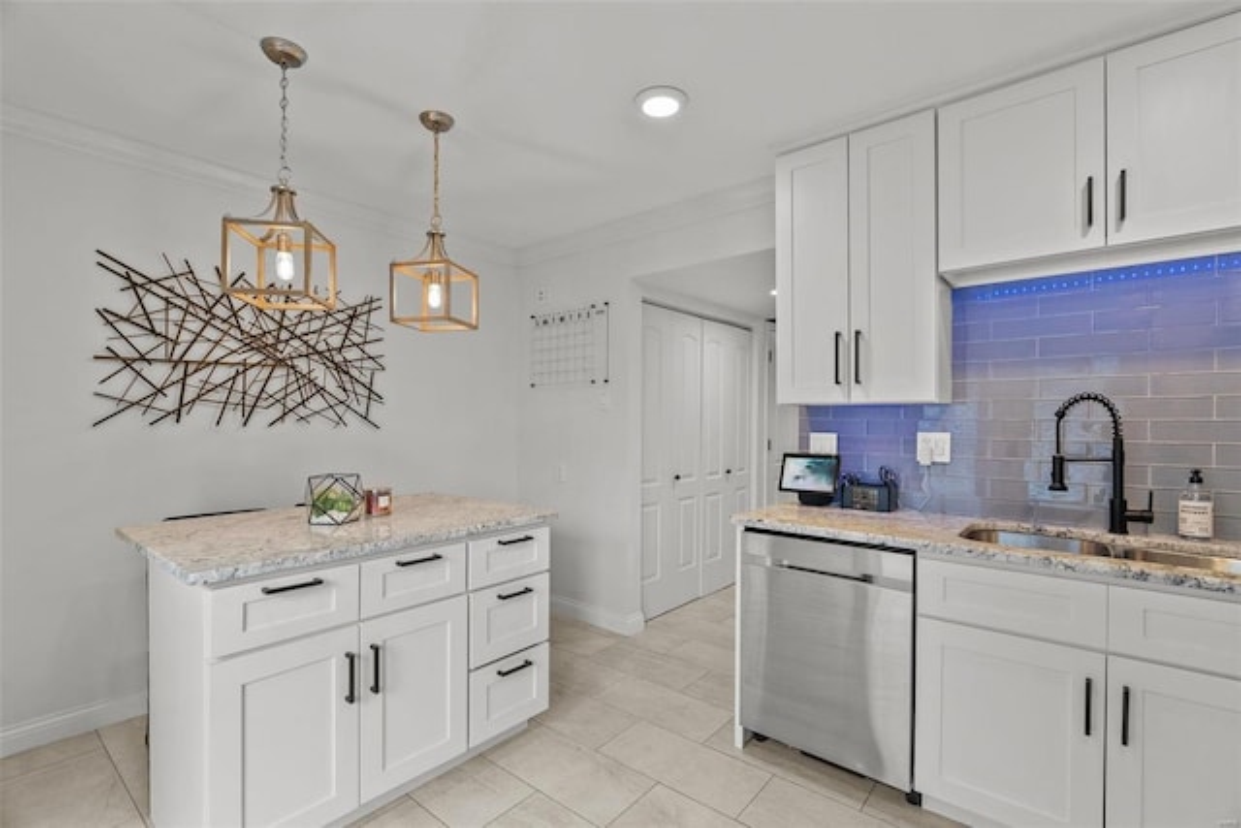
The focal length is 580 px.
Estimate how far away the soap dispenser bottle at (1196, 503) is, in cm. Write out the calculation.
Opposite edges: (1195, 467), (1195, 539)
Actual size ≈ 23.8 cm
Size in pixels = 539 − 467 = 72 px
Distance from the camera = focal length × actual size ÷ size in pixels = 580 × 23.8 ÷ 72 = 191.7 cm
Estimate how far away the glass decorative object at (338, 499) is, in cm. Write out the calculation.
Opposite edges: (305, 499), (364, 499)
Actual size ≈ 21.6 cm
Size in pixels = 364 − 305 = 59 px
Distance from the camera = focal length × actual size ÷ size in pixels = 580 × 21.6 ÷ 59 = 212.3 cm
